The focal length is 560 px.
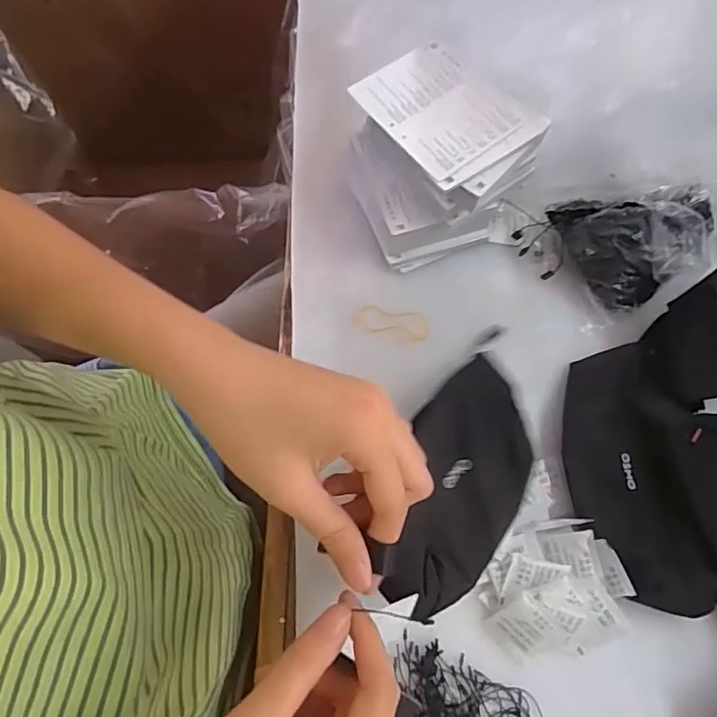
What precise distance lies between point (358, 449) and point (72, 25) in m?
1.07

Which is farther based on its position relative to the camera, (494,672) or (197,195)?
(197,195)

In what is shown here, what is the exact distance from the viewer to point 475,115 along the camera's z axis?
39.3 centimetres

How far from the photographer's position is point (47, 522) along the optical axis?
255mm

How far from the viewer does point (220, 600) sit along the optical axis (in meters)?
0.36

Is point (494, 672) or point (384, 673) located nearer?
point (384, 673)

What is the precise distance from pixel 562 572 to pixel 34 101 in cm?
101.5

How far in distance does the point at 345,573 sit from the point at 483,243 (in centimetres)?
31.2

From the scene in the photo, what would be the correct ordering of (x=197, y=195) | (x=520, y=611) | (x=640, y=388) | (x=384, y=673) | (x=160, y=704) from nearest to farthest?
(x=384, y=673), (x=160, y=704), (x=520, y=611), (x=640, y=388), (x=197, y=195)

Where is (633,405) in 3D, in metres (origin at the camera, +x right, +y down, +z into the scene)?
(0.209, 0.036, 0.416)

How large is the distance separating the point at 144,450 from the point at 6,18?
0.98 m

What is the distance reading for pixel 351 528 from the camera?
249 millimetres

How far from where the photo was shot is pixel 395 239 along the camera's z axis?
44.4 centimetres

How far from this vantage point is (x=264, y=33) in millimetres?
912

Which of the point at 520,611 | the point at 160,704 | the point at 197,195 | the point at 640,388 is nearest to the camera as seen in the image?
the point at 160,704

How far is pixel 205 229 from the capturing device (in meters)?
0.69

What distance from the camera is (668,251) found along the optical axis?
425 mm

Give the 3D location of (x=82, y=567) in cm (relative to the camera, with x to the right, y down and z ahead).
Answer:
(-12.7, 9.6, 26.0)

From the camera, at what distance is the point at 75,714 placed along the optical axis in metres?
0.26

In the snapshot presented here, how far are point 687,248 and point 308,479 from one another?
1.197 feet

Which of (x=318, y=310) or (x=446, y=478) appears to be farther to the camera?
(x=318, y=310)

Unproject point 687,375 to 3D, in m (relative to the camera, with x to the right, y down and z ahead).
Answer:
(0.246, 0.013, 0.408)

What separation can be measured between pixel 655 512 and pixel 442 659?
7.20 inches
